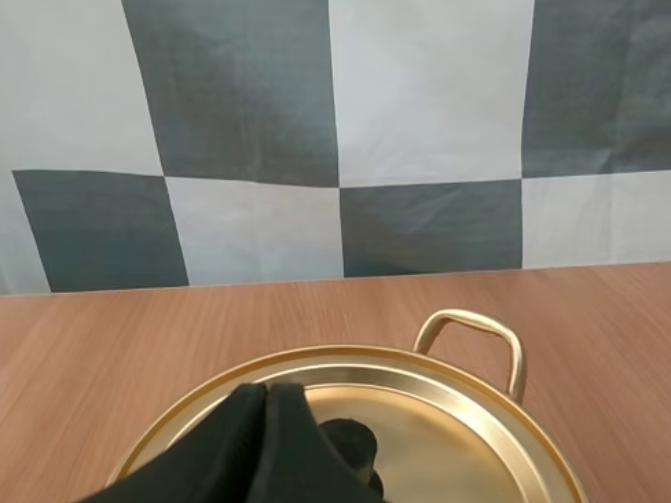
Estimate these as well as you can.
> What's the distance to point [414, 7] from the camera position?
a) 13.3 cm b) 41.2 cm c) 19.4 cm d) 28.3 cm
b
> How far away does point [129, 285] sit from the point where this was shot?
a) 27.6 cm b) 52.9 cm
b
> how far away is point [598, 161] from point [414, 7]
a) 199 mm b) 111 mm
a
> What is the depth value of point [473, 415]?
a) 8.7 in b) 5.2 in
a
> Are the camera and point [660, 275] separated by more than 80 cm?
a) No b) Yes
a
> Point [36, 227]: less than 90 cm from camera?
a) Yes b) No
a
